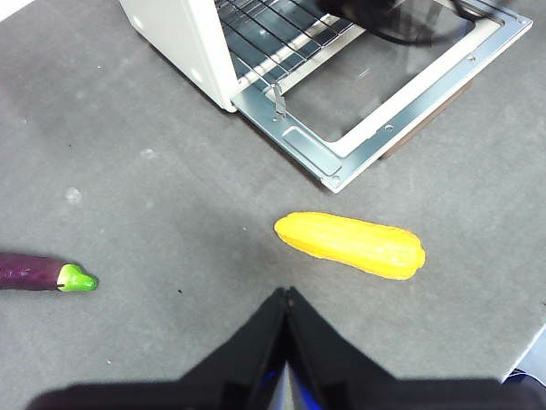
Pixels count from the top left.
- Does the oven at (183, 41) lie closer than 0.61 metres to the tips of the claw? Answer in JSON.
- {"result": true}
